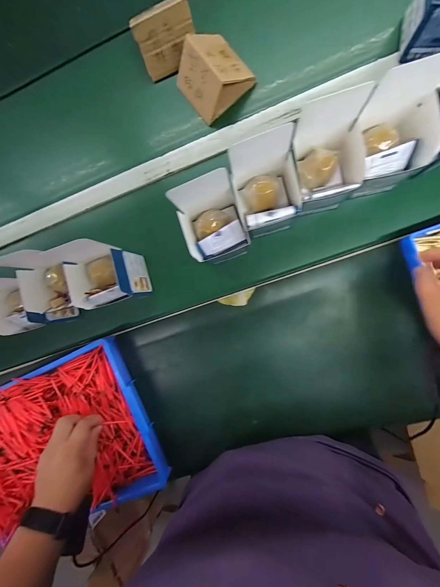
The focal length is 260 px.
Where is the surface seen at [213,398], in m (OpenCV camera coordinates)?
(-0.013, 0.206, 0.522)

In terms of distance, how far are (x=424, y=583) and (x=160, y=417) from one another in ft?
1.41

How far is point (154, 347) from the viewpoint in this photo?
0.52 meters

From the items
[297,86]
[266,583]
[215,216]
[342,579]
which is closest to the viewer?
[342,579]

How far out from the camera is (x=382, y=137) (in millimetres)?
363

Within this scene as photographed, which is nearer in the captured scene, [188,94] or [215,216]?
[215,216]

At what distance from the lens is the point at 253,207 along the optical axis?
40.6 cm

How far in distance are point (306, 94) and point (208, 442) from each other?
65.4cm

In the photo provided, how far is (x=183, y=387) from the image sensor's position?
0.52 m

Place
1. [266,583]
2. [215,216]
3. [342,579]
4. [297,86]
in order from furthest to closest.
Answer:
[297,86] > [215,216] > [266,583] > [342,579]

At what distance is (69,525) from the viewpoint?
382 millimetres

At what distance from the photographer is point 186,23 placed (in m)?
0.43

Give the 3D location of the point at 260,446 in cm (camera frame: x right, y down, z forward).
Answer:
(6.7, 25.8, 45.1)

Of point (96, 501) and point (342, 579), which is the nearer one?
point (342, 579)

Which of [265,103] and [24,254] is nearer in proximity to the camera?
[24,254]

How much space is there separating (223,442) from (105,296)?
352 millimetres

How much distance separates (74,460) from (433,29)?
0.83 m

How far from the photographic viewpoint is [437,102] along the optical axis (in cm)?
31.9

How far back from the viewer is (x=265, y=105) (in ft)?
1.58

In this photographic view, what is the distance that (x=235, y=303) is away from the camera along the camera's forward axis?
19.33 inches

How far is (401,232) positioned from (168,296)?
798 mm

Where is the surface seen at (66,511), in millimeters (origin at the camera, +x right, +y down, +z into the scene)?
(-223, 315, 384)

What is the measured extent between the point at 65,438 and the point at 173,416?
18.2 centimetres
